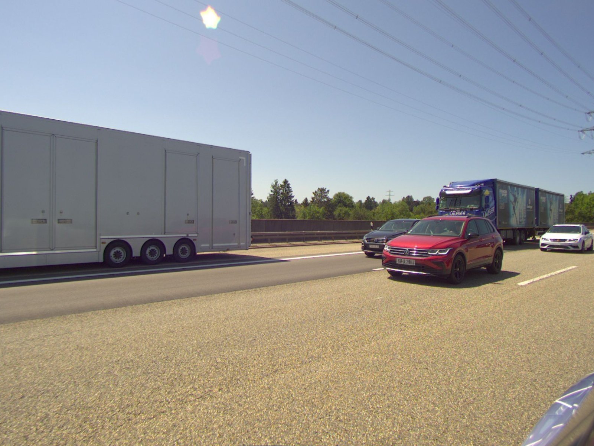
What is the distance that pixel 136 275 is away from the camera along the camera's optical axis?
915 cm

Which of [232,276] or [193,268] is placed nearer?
[232,276]

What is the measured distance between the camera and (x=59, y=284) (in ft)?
25.5

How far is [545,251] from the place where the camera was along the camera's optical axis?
62.1 feet

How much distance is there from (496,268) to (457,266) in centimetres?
266

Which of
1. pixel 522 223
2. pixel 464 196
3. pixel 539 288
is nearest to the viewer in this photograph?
pixel 539 288

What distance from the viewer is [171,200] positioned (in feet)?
39.2

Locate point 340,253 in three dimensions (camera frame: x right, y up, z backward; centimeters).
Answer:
(190, -131, -1669)

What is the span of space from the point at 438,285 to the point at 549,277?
12.3 feet

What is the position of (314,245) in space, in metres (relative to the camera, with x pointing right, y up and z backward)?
(0.95, -1.19, -20.92)

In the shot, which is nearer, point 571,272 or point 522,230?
point 571,272

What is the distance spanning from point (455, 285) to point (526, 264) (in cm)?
590

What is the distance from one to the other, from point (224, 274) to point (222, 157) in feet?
17.2

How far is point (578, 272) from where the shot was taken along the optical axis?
36.7 ft

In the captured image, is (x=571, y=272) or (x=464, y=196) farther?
(x=464, y=196)

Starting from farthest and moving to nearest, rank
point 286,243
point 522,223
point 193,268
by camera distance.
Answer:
point 522,223 > point 286,243 > point 193,268

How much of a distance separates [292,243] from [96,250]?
1162 centimetres

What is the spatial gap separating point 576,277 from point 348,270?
19.3ft

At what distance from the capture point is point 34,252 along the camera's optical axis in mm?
9245

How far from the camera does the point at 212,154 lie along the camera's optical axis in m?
13.0

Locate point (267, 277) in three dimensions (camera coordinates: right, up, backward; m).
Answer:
(-0.75, -1.33, -9.30)

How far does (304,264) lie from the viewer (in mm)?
12106

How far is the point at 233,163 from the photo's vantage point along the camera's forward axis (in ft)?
45.0
